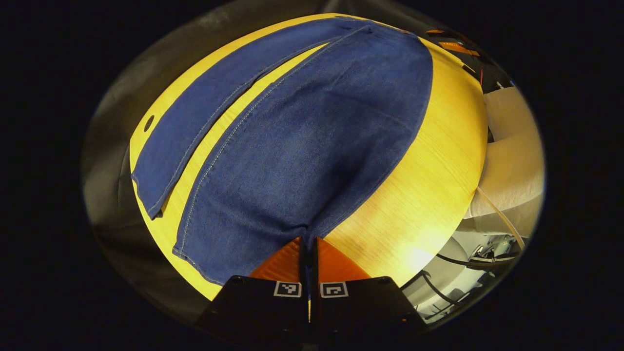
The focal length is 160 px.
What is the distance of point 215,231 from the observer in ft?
0.428

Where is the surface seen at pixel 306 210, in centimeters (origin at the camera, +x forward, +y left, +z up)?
(12.2, 0.4, -2.9)

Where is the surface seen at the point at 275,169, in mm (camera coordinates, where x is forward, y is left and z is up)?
(128, 30, 9)

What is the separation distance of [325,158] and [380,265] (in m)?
0.119

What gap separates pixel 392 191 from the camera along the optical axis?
0.381 ft

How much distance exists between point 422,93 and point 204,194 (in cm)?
27.8

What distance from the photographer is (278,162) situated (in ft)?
0.423

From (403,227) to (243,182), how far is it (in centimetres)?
14.9

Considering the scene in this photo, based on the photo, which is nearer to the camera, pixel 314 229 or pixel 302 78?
pixel 314 229

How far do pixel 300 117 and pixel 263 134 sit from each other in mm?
39

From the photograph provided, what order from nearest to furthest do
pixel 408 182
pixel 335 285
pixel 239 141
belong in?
1. pixel 335 285
2. pixel 408 182
3. pixel 239 141

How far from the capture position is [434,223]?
0.107 metres

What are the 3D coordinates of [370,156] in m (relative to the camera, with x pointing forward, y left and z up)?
(0.120, -0.048, 0.020)

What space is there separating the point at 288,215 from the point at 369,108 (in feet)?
0.431

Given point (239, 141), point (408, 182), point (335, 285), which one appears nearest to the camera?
point (335, 285)

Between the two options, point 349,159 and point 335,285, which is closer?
point 335,285

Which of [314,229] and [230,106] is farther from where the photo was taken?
[230,106]

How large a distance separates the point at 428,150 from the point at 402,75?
111mm

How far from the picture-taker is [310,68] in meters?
0.143

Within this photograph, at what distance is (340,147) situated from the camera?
0.124 m

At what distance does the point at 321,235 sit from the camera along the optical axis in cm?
11.7

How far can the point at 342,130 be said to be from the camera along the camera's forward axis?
12.6cm

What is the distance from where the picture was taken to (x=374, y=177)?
117 mm
